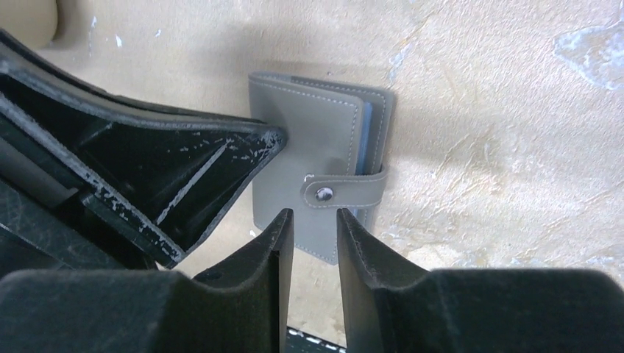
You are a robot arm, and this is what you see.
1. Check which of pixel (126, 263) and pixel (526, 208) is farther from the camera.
pixel (526, 208)
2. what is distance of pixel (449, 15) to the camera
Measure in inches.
5.6
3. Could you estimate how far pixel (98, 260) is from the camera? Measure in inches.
4.5
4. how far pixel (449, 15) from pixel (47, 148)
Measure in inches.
6.4
